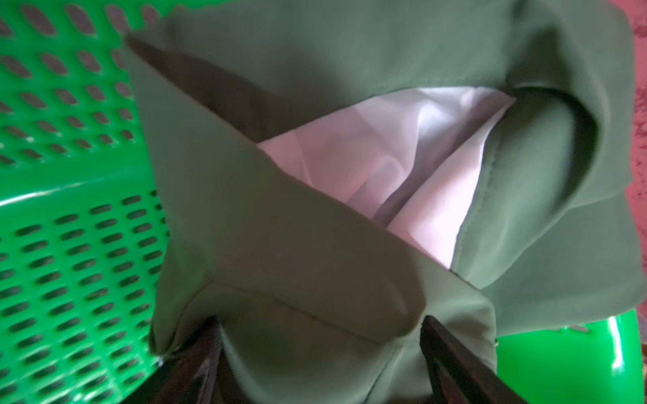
Question: From the wrist camera view, how far is the cloth at (569, 254) from the fingertips? Measure in millimeters. Roughly is fine.
Answer: ~131 mm

